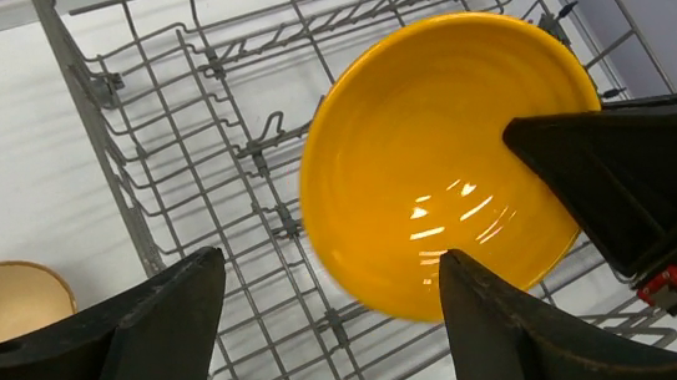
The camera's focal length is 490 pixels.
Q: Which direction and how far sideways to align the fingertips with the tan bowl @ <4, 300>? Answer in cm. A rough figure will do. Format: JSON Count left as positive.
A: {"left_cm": 30}
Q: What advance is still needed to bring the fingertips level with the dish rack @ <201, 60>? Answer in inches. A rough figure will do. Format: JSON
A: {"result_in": 14}
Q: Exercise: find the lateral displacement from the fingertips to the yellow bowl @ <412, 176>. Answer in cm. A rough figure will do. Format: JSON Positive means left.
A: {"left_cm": -3}
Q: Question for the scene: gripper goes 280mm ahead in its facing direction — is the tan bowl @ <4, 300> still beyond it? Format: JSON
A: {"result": false}
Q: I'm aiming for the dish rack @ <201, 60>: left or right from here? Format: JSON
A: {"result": "left"}
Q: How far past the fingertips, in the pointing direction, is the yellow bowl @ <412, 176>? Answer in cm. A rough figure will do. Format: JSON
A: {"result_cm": 7}
